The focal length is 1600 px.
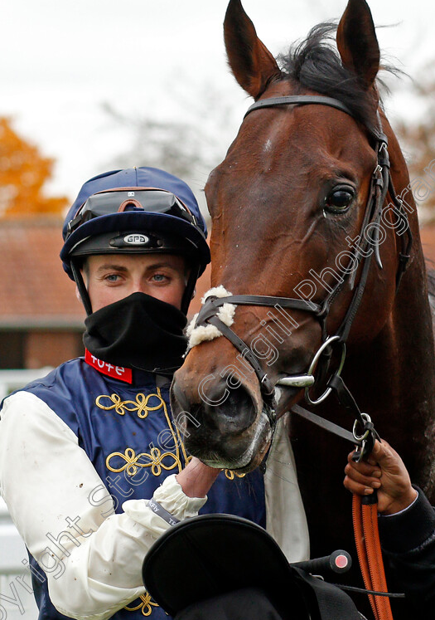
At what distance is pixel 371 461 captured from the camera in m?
4.46

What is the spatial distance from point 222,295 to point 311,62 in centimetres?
107

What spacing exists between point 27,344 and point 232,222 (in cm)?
3884

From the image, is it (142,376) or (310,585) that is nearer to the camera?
(310,585)

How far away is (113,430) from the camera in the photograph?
467 centimetres

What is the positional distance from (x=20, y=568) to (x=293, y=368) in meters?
2.07

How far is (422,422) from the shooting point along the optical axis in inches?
201

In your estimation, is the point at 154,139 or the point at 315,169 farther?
the point at 154,139

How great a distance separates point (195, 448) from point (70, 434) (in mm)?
837

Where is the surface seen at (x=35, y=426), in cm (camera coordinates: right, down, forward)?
(-50, 32, 438)

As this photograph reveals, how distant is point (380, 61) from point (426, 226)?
45760 millimetres

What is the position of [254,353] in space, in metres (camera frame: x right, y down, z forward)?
(0.09, 0.10, 3.82)

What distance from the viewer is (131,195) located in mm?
5178

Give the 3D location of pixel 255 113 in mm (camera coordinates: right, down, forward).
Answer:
(111, -571, 4648)

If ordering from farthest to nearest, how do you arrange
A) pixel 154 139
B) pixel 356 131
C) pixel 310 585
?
1. pixel 154 139
2. pixel 356 131
3. pixel 310 585

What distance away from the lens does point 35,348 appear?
4236cm

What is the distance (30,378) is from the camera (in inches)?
887

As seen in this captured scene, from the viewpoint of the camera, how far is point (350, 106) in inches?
180

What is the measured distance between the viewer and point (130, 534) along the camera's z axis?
153 inches

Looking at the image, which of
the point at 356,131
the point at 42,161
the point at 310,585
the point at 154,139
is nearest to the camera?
the point at 310,585

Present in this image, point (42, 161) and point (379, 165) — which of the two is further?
point (42, 161)

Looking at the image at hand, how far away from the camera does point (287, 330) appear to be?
4.05m

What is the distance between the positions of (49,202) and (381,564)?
193 feet
